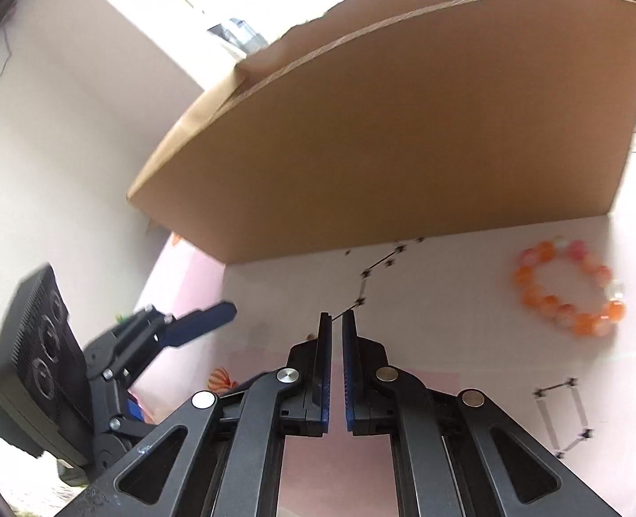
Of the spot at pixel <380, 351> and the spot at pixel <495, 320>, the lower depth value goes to the spot at pixel <380, 351>.
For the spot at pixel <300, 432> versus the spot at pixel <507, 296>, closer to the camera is the spot at pixel <300, 432>.
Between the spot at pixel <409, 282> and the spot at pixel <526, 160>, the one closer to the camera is the spot at pixel <526, 160>.
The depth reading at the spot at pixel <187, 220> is 20.6 cm.
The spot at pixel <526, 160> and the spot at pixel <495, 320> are 7.9 cm apart.
